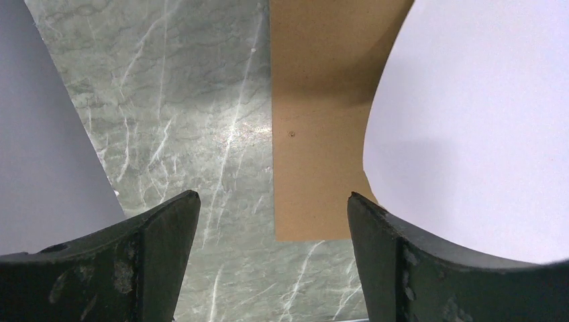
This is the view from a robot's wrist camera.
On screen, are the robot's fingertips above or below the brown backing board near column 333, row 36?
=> In the image, the robot's fingertips are below the brown backing board near column 333, row 36.
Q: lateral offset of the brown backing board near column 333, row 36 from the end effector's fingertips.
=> Something like 35 mm to the right.
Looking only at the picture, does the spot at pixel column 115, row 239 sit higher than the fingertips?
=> Nope.
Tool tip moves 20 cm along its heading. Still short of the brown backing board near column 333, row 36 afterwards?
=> Nope.
